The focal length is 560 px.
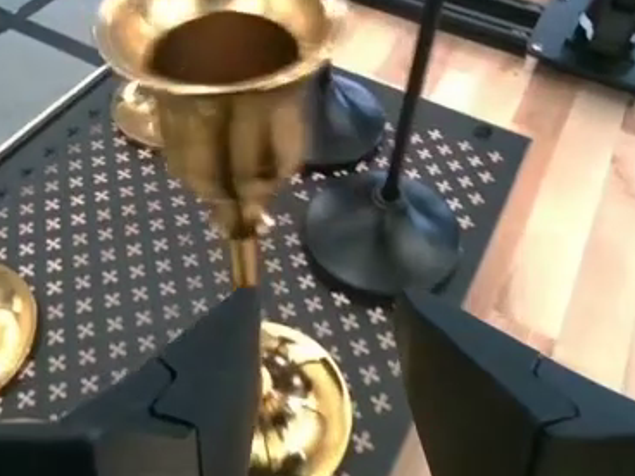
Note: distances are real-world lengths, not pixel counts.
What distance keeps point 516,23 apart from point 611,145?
0.633 ft

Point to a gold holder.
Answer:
[226, 57]

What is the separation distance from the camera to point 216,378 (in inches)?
2.71

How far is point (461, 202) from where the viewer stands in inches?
10.76

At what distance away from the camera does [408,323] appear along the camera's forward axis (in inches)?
3.77

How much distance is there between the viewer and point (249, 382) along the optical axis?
3.42 inches

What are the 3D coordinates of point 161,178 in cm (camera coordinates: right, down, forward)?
(-7.6, -2.9, 26.6)

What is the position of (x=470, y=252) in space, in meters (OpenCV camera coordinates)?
(0.068, 0.006, 0.257)

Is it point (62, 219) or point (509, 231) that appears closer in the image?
point (62, 219)

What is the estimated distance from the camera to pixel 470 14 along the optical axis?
2.023ft

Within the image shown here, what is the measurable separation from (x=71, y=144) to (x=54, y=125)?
1.7 cm

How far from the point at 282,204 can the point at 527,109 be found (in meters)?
0.37

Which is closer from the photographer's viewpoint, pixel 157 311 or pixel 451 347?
pixel 451 347

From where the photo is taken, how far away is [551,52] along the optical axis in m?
0.56

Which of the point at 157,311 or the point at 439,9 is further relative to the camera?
the point at 157,311

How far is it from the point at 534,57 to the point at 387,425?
479mm

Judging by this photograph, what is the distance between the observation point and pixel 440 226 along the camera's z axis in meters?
0.25

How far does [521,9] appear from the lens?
0.61m
